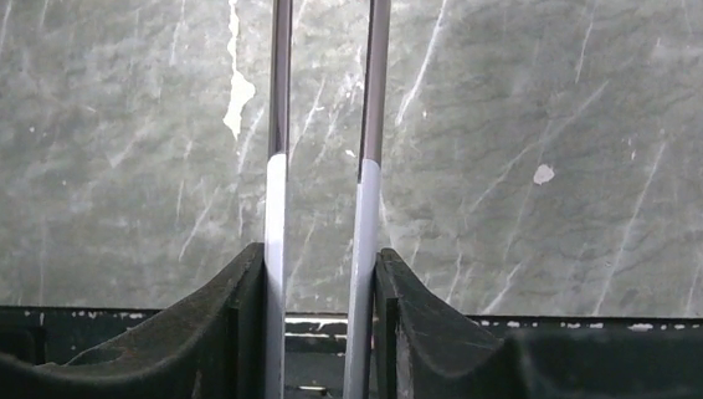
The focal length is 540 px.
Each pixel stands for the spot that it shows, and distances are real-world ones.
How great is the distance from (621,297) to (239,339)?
0.223 m

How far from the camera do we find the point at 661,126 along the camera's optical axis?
0.262 metres

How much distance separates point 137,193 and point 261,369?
0.774ft

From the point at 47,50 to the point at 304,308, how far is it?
0.796 feet

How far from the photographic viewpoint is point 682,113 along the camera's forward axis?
0.852 feet

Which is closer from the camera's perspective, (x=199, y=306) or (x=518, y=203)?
(x=199, y=306)

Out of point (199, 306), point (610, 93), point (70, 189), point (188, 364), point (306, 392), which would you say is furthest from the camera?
point (70, 189)

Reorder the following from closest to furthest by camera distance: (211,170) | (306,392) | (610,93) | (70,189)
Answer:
(610,93)
(306,392)
(211,170)
(70,189)

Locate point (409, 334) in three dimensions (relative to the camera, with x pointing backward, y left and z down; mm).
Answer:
(-87, -9, 22)

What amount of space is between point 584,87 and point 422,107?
0.081 m

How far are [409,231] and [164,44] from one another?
19.0cm

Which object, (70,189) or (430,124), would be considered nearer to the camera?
(430,124)

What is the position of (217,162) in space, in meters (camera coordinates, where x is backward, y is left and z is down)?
(-0.321, 0.080, -0.022)

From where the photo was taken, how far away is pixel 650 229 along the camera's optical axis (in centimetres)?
26.3

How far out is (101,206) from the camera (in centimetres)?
34.2

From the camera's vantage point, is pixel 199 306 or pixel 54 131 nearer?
pixel 199 306

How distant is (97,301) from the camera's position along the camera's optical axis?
1.122ft

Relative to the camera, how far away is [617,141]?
267 millimetres

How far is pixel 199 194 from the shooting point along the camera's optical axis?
1.064 ft

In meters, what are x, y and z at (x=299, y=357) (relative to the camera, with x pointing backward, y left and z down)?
(-0.302, 0.029, 0.088)

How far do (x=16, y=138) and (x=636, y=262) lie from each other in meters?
0.385

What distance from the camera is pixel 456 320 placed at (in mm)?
95

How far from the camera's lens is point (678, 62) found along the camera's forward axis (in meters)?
0.260
